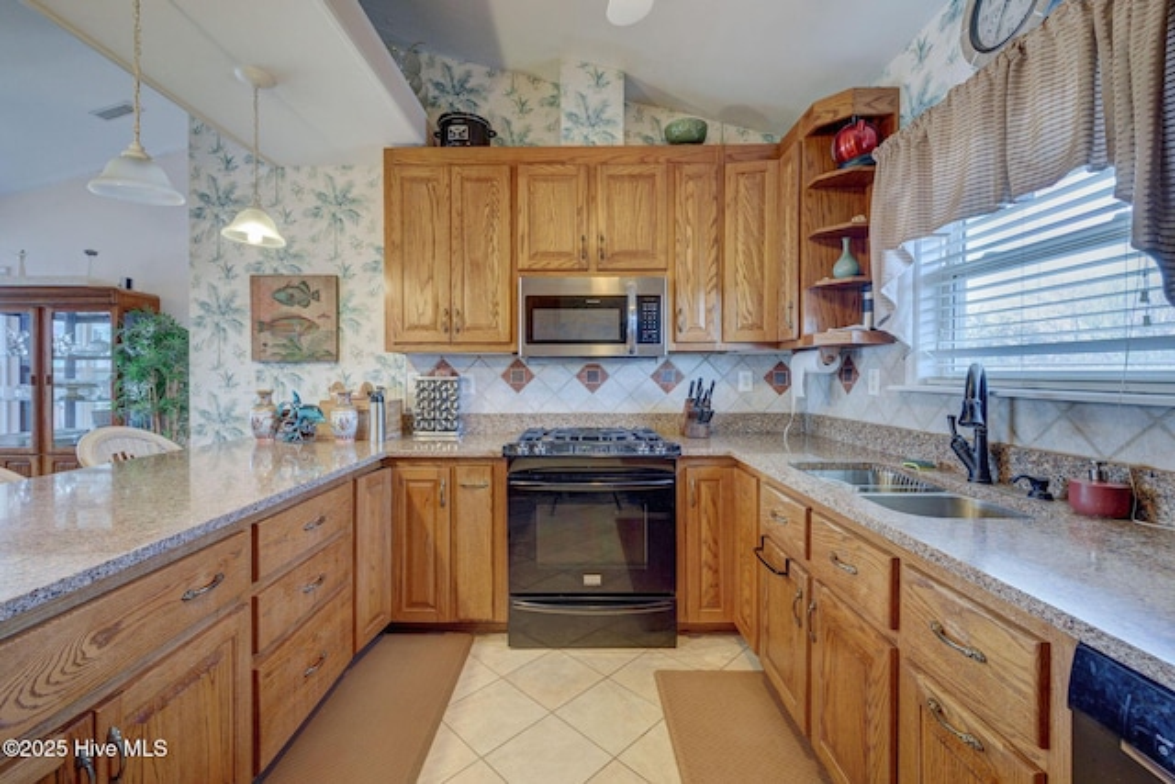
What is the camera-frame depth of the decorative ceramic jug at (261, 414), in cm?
232.6
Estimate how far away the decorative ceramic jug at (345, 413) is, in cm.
239.1
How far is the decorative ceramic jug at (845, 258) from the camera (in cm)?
210.4
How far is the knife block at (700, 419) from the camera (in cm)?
259.0
